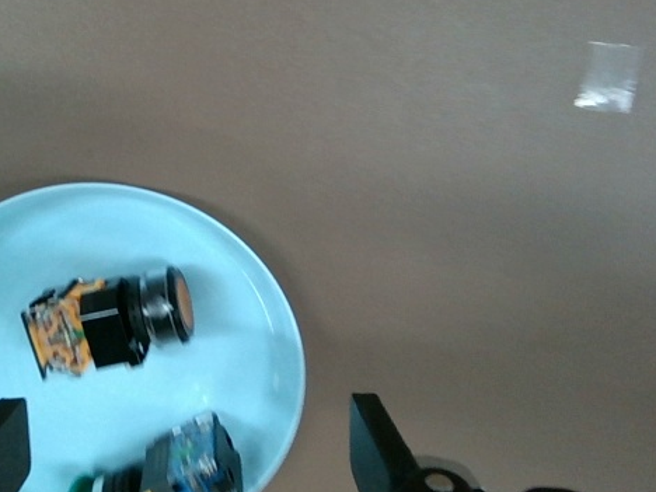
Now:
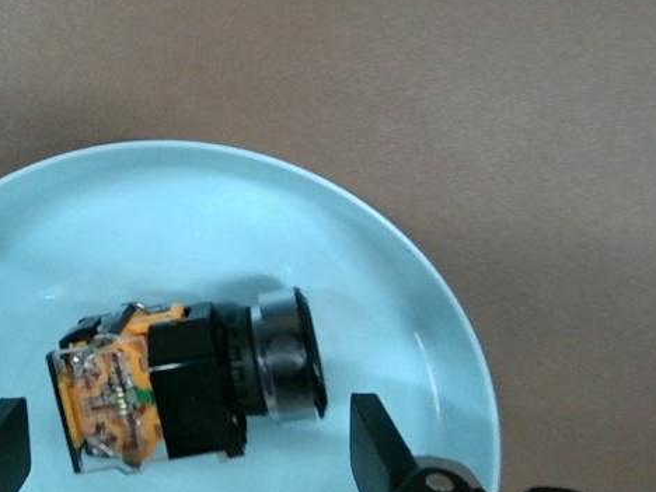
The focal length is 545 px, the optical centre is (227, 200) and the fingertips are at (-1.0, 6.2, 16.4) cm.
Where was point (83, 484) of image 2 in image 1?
[48, 387]
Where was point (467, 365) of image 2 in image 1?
[283, 312]
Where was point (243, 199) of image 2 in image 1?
[141, 211]
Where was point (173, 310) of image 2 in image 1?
[96, 282]
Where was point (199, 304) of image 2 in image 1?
[114, 278]
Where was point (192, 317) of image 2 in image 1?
[107, 286]
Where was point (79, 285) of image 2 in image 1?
[44, 266]
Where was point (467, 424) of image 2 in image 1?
[288, 348]
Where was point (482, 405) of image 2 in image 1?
[293, 336]
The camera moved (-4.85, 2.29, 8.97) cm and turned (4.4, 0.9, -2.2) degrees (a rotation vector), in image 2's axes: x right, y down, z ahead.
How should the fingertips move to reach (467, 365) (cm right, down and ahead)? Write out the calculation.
Same point in image 1: (283, 312)
Lens distortion: small
Corrected for the turn = (283, 312) rotated by (-4.4, -0.9, 2.2) degrees = (270, 358)
Disparity in x = 270 - 467 = -197 px
Pixels from centre = 270 - 227 = 43 px
Depth = (focal length * move right - pixels from centre * move ahead) / disparity = (545 * (-4.85) - 43 * 8.97) / (-197) = (-2643.25 - 385.71) / (-197) = -3028.96 / (-197) = 15.4 cm
Right of the camera = (x - centre x) * depth / focal length = (467 - 227) * 15.4 / 545 = 6.8 cm
Down from the camera = (y - centre y) * depth / focal length = (365 - 200) * 15.4 / 545 = 4.7 cm
Offset = (right, down, depth) - fingertips = (6.8, 4.7, 15.4) - (-1.0, 6.2, 16.4) = (7.8, -1.5, -1.0) cm
Would the fingertips close on that exact spot? no
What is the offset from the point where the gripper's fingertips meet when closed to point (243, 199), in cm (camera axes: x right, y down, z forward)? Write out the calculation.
Same point in image 1: (141, 211)
Lens distortion: small
Corrected for the turn = (141, 211) rotated by (-4.4, -0.9, 2.2) degrees = (131, 250)
Disparity in x = 131 - 243 = -112 px
Pixels from centre = 131 - 227 = -96 px
Depth = (focal length * move right - pixels from centre * move ahead) / disparity = (545 * (-4.85) - (-96) * 8.97) / (-112) = (-2643.25 - (-861.12)) / (-112) = -1782.13 / (-112) = 15.9 cm
Right of the camera = (x - centre x) * depth / focal length = (243 - 227) * 15.9 / 545 = 0.5 cm
Down from the camera = (y - centre y) * depth / focal length = (199 - 200) * 15.9 / 545 = 0.0 cm
Offset = (right, down, depth) - fingertips = (0.5, 0.0, 15.9) - (-1.0, 6.2, 16.4) = (1.5, -6.2, -0.5) cm
Would the fingertips close on that exact spot? no
